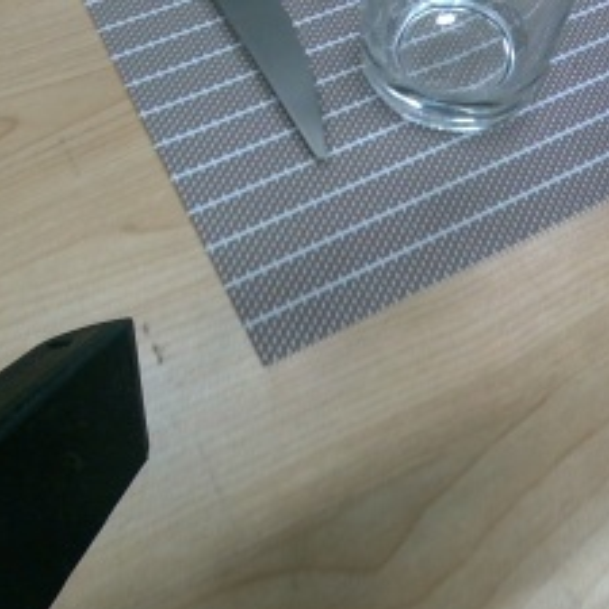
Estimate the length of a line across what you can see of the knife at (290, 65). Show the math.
Real span ≈ 1.5 cm
Edge pixels: (266, 81), (305, 56)
Span in pixels = √((305 − 266)² + (81 − 56)²) = 46 px
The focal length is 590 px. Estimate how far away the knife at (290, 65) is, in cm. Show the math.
Depth = focal length × real span ÷ span in pixels = 590 × 1.5 ÷ 46 = 19.2 cm
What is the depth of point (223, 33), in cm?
18.8
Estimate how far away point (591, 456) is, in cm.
14.6
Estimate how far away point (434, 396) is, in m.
0.150
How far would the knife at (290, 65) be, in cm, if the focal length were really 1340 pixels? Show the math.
Depth = focal length × real span ÷ span in pixels = 1340 × 1.5 ÷ 46 = 43.7 cm
